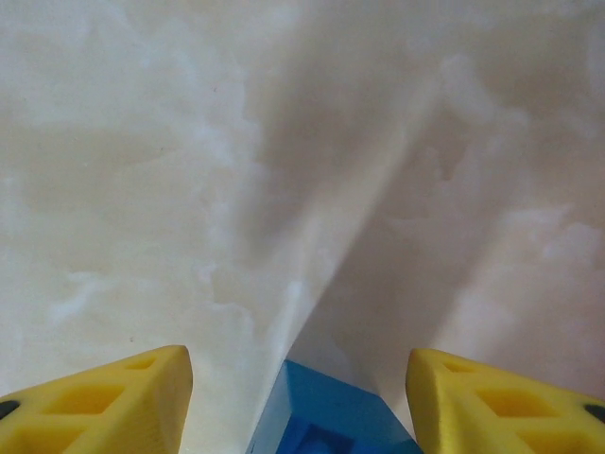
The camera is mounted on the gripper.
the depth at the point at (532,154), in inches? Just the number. 4.7
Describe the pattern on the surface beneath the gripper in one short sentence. It has a pale, cloudy, marble-like pattern with whitish patches.
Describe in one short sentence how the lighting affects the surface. Soft, blurry shadows fall diagonally across the surface.
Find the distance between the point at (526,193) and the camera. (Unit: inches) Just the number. 4.6
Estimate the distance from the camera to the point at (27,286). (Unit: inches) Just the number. 4.2
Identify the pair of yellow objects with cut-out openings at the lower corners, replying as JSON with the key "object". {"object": "gripper fingers"}
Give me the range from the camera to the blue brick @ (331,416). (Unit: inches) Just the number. 3.1
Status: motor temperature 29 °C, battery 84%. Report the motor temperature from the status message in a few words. 29 °C
